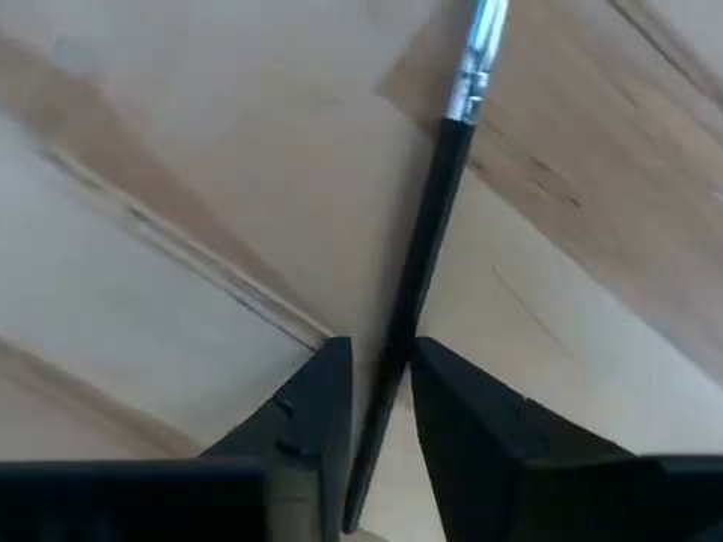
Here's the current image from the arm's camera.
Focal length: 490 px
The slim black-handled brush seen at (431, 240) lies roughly 3.1 cm from the fingertips.
